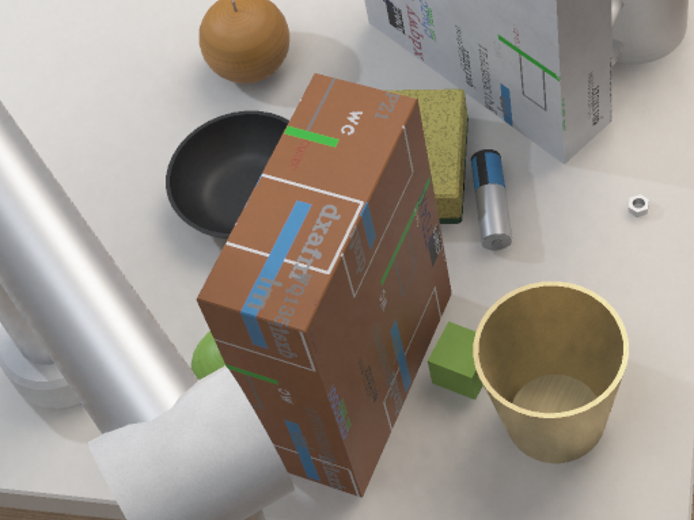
the mug seen at (651,8) camera range (centimeters): 107.9
depth to the block seen at (455,361) (centimeters): 98.9
the box seen at (333,281) camera distance (centimeters): 82.2
camera-to-surface at (279,235) distance (centimeters): 83.6
farther of the surface at (334,220) and the surface at (436,303): surface at (436,303)
measured depth of the battery seen at (490,200) (centimeters): 106.1
the surface at (209,60) observed depth (centimeters): 114.0
